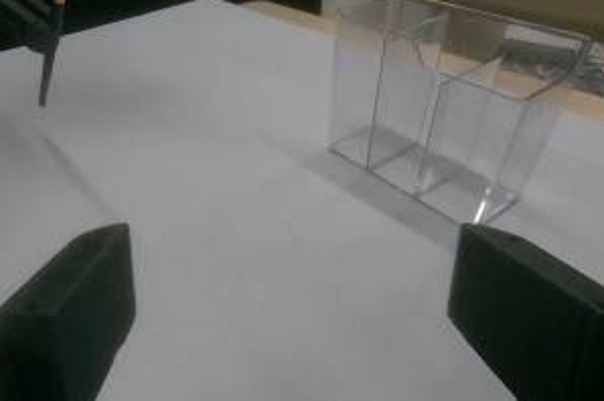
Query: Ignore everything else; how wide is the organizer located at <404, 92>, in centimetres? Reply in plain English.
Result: To fit around the organizer located at <404, 92>, the fingers should spread 13.3 cm.
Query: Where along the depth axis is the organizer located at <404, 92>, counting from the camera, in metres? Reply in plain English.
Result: The camera is separated from the organizer located at <404, 92> by 0.258 m.
